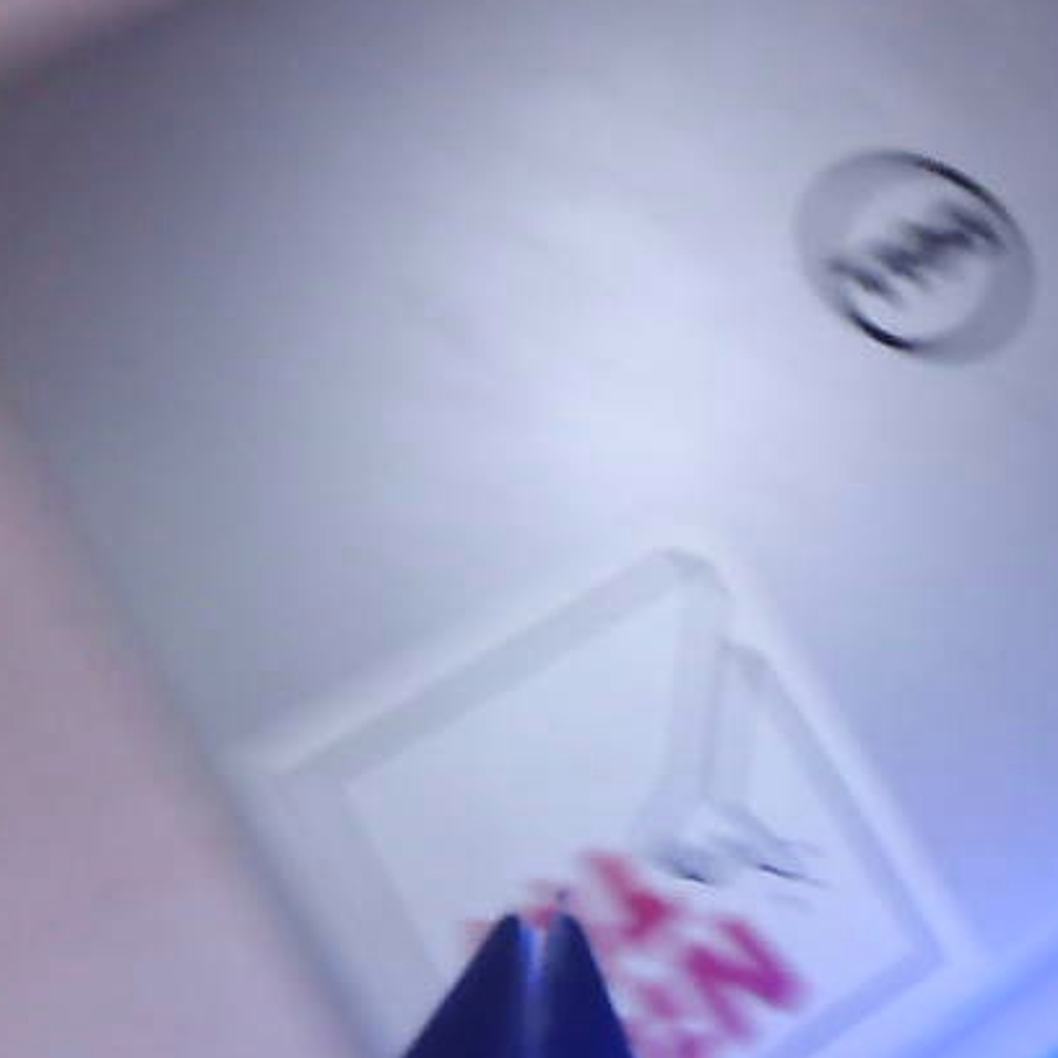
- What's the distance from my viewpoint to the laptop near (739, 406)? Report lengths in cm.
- The range from the camera to the laptop near (739, 406) is 21.2 centimetres.
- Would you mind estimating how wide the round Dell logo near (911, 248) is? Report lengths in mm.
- The width of the round Dell logo near (911, 248) is 46 millimetres.
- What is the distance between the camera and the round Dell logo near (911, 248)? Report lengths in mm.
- The round Dell logo near (911, 248) lies at roughly 223 millimetres from the camera.
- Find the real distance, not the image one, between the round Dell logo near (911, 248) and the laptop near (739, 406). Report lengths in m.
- Between the round Dell logo near (911, 248) and the laptop near (739, 406), the distance is 0.046 metres.
